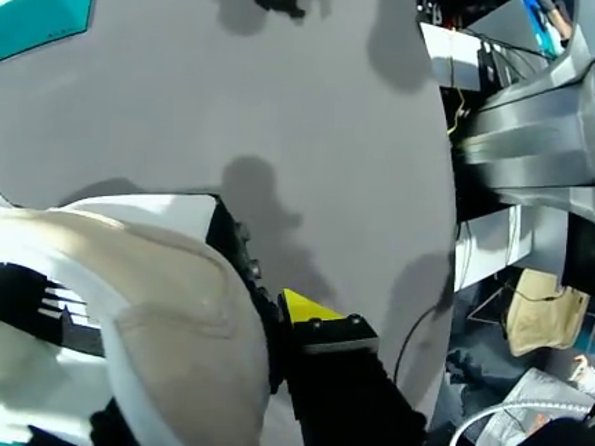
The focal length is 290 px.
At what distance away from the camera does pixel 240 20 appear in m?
0.357

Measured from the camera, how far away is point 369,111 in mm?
426

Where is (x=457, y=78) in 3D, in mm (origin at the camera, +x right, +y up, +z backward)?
(515, 427, -731)

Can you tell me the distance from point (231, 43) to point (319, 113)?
0.554 ft

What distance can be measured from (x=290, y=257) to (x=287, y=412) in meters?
0.294

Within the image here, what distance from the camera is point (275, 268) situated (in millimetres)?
411

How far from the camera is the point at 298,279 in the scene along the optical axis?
422 mm

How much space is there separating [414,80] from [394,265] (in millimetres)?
322

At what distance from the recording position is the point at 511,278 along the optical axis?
1376 millimetres

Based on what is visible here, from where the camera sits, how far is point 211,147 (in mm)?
370

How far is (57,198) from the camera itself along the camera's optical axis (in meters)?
0.314

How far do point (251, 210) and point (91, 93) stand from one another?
0.294 m

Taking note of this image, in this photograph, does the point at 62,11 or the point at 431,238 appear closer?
the point at 62,11

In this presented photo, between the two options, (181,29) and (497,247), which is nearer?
(181,29)

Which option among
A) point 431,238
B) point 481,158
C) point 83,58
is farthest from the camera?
point 481,158

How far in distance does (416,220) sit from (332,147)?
0.193 m

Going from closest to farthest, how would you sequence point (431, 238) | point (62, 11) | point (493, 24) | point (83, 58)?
point (62, 11), point (83, 58), point (431, 238), point (493, 24)

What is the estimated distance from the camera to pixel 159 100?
0.342m

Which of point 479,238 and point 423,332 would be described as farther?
point 479,238

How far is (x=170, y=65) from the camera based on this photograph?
1.113ft

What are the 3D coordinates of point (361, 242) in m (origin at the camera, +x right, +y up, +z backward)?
(0.097, -0.031, -0.443)

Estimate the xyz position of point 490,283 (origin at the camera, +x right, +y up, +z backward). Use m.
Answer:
(1.209, -0.415, -1.513)

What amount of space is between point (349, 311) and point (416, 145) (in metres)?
0.293
